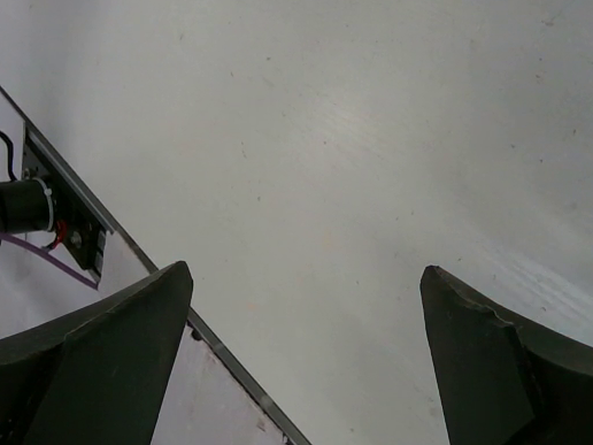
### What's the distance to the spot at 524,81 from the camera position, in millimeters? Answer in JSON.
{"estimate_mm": 191}

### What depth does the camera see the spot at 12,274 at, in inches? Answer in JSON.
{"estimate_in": 30.2}

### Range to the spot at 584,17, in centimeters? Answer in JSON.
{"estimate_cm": 17.3}

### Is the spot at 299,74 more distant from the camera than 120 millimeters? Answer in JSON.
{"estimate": true}

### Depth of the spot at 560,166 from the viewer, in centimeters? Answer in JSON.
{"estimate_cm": 18.6}

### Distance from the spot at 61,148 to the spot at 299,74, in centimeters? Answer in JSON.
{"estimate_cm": 38.2}

